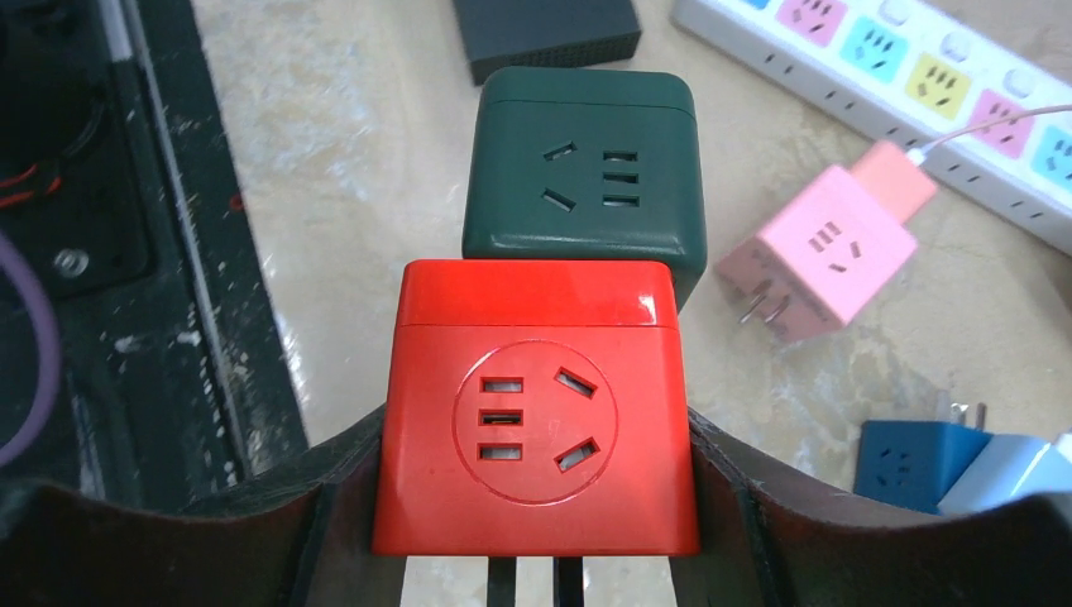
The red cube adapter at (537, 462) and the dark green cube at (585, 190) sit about 6.2 cm from each other.
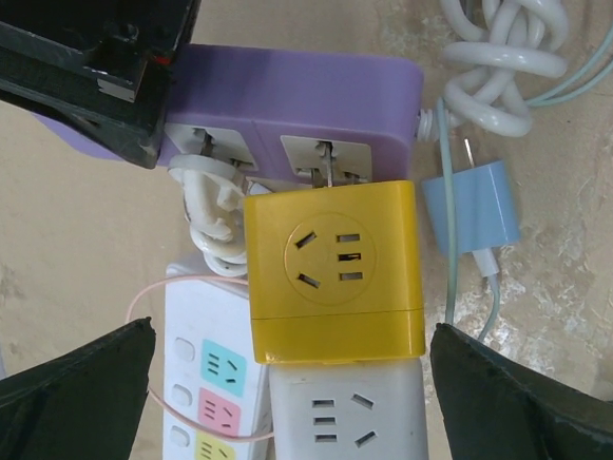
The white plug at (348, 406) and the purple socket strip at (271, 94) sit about 10.8 cm from each other.
